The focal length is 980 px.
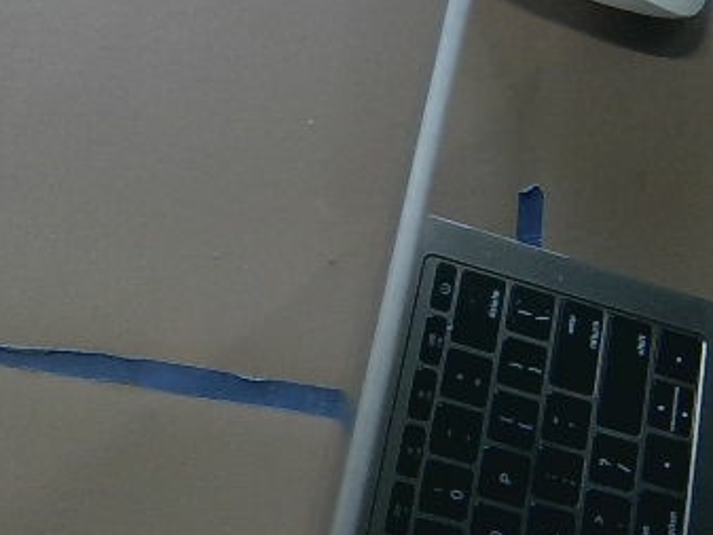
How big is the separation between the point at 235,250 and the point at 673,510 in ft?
0.549

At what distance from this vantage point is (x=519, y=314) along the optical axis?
1.110 ft

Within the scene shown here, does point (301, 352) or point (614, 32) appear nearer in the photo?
point (301, 352)

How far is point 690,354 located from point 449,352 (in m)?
0.088

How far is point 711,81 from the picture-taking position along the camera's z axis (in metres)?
0.399

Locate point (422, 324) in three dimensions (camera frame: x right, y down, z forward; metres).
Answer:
(0.021, 0.019, 0.328)

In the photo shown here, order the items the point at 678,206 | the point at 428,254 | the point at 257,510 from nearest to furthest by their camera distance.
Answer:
the point at 257,510, the point at 428,254, the point at 678,206

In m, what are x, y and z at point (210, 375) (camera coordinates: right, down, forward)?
(-0.048, 0.036, 0.322)

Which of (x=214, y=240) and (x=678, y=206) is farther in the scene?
(x=678, y=206)

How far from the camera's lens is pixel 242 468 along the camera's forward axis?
318 millimetres

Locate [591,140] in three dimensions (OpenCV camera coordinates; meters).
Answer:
(0.088, -0.048, 0.379)

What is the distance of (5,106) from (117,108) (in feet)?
0.124

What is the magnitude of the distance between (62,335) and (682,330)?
212 millimetres

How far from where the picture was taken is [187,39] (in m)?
0.346

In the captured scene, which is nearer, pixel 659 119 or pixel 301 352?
pixel 301 352

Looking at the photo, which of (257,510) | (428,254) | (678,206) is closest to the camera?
(257,510)

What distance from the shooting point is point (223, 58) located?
0.348m

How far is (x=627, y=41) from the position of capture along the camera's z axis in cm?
39.4

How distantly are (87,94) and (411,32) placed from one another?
0.402 feet

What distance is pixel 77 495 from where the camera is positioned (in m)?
0.302

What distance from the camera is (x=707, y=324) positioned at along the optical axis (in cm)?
35.9

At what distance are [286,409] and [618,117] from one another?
171 mm

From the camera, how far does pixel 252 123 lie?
0.345 meters
